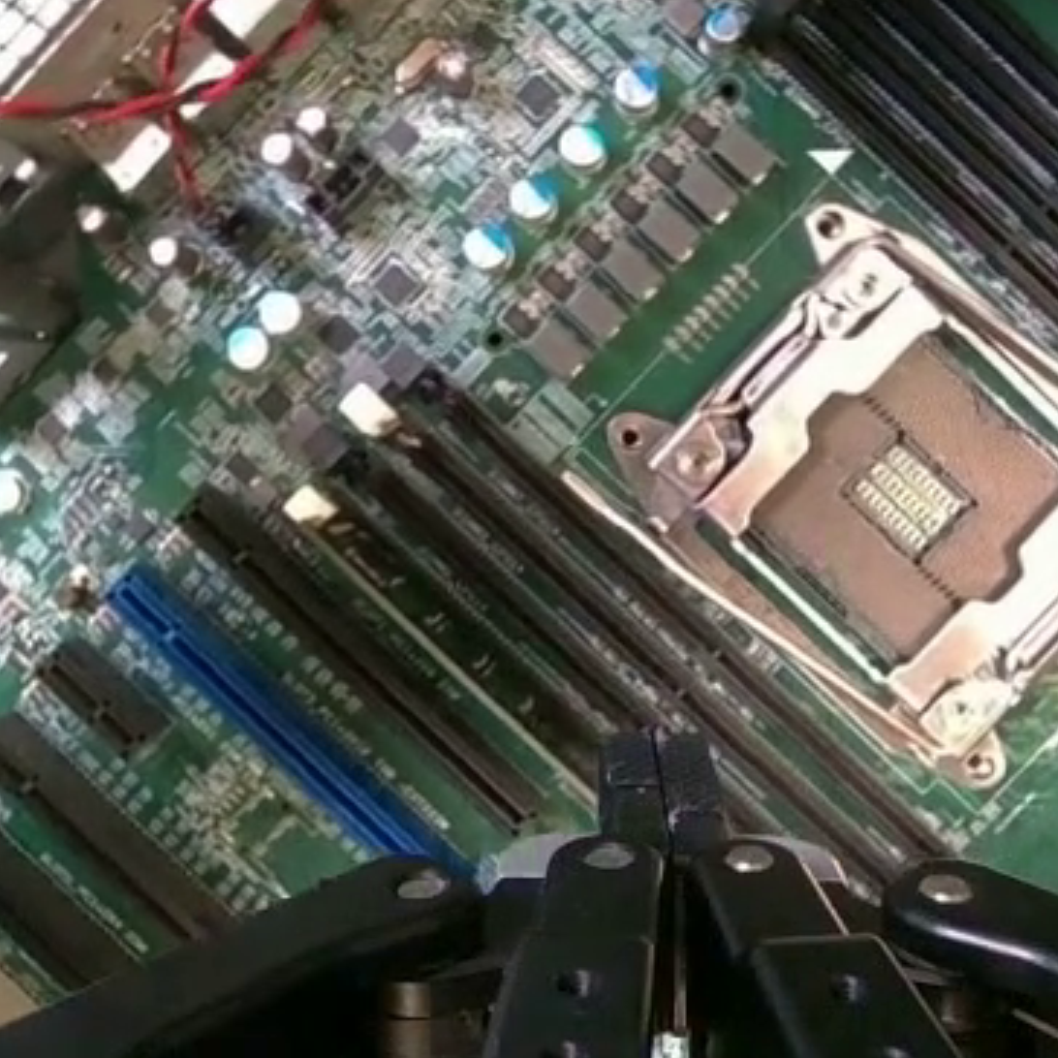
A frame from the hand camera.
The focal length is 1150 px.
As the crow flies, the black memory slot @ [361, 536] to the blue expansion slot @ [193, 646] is 37 millimeters.
